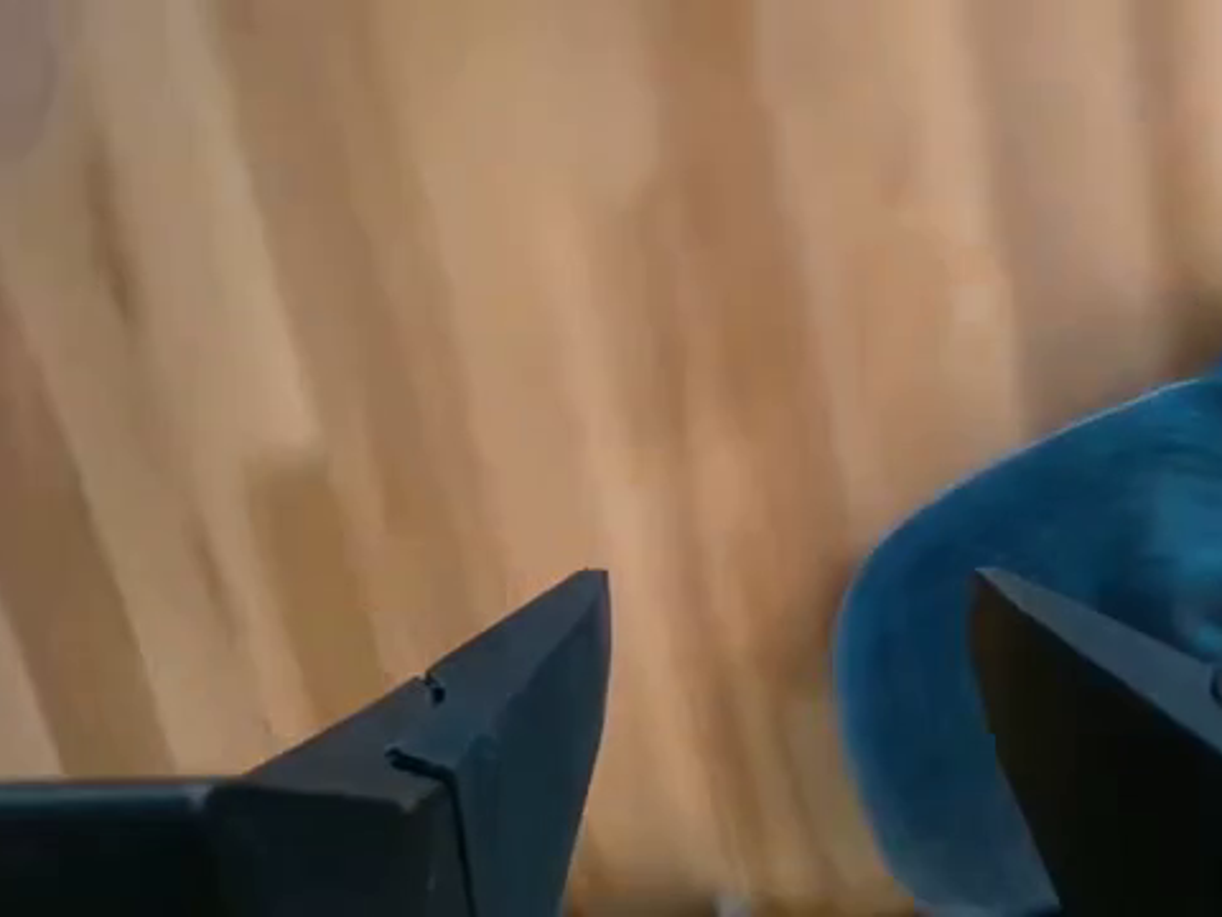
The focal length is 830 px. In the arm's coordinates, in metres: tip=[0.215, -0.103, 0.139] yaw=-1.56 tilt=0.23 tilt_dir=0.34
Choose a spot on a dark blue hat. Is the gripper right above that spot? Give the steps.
Dark blue hat: pixel (1220, 533)
Spot straight below the gripper: (793, 454)
Gap right in the picture: about 0.105 m
Gap up in the picture: about -0.011 m
Picture right, in the arm's axes = (cos(yaw), sin(yaw)) = (cos(-1.56), sin(-1.56)) = (0.011, -1.000)
Picture up, in the arm's axes = (-sin(yaw), cos(yaw)) = (1.000, 0.011)
Move = gap right * picture right + gap up * picture up = 0.105 * (0.011, -1.000) + (-0.011) * (1.000, 0.011) = (-0.010, -0.105) m
Goal = tip + move = (0.215, -0.103) + (-0.010, -0.105) = (0.205, -0.208) m
Distance to move = sqrt((-0.010)^2 + (-0.105)^2) = 0.105 m
Lined up (within 0.02 m)? 0.105 >= 0.02, so no
